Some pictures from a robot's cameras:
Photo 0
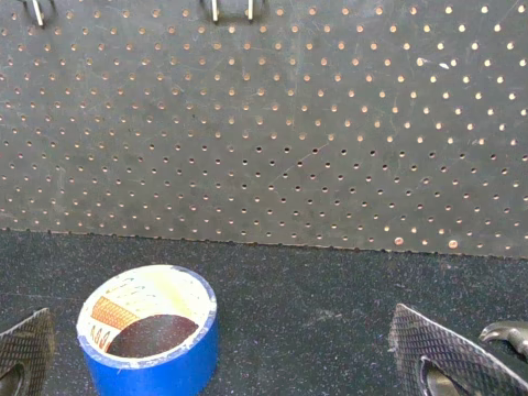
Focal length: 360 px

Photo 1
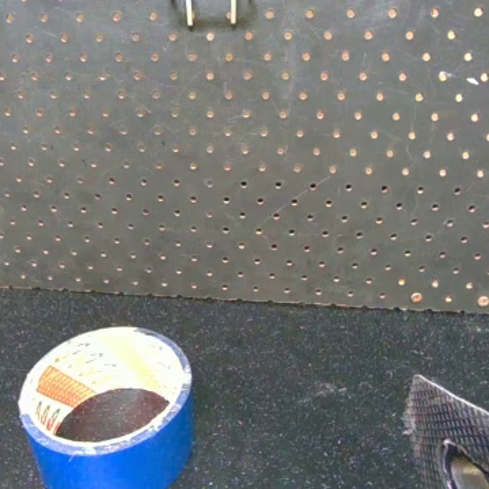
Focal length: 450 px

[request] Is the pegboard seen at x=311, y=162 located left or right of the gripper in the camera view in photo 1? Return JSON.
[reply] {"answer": "right"}
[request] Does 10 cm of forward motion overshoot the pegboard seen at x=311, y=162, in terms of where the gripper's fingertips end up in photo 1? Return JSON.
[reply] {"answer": false}
